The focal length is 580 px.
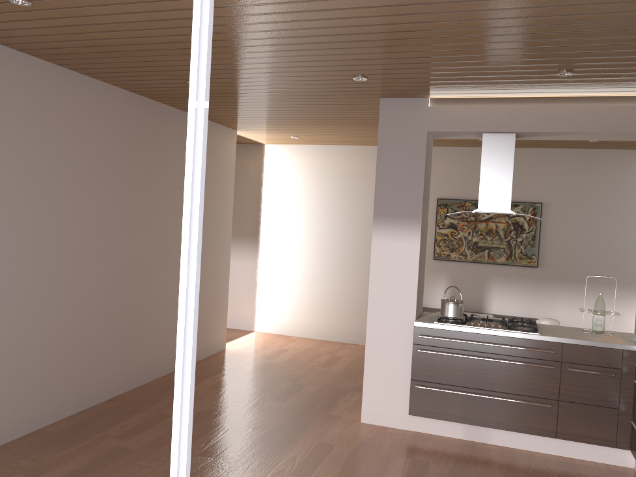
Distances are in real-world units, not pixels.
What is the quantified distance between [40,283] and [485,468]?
3.45 m

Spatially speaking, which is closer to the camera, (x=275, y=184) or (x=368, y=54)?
(x=368, y=54)

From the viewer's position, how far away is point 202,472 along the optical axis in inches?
147

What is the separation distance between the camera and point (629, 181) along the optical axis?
681 cm

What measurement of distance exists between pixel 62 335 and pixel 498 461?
3.41 m

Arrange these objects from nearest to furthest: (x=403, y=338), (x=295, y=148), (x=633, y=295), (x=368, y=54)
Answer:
(x=368, y=54), (x=403, y=338), (x=633, y=295), (x=295, y=148)

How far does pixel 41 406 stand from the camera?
430 centimetres

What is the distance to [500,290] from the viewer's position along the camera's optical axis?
7287 mm

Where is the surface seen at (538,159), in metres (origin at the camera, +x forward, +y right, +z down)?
(7.12, 2.72, -0.97)

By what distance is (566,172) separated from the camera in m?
7.02

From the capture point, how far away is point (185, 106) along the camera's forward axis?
18.4ft

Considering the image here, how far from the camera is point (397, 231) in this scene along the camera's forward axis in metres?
4.72

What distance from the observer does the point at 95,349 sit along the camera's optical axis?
484cm

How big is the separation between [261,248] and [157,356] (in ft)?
9.44

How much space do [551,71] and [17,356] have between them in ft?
13.4

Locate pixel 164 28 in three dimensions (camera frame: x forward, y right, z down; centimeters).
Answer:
(324, -87, -118)

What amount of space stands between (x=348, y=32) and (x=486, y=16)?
738 millimetres

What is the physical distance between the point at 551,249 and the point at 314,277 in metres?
3.10

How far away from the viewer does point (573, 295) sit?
7.02m

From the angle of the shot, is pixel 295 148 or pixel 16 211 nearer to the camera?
pixel 16 211

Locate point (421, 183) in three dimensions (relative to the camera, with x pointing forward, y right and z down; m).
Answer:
(4.65, 0.83, -0.44)

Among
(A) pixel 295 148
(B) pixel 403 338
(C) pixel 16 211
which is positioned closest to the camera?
(C) pixel 16 211

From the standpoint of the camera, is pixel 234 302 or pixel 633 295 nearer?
pixel 633 295
